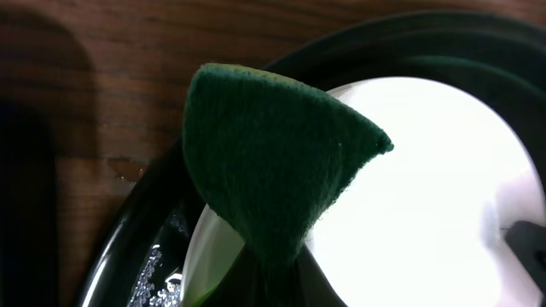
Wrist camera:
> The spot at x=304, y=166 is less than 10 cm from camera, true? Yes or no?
Yes.
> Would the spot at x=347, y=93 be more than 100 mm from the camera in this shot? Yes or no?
Yes.
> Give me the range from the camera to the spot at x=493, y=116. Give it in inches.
5.8 in.
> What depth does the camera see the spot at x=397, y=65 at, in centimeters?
12.7 cm.
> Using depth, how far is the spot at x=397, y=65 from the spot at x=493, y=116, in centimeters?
6.6 cm.
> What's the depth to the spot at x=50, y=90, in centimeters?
10.8 cm.
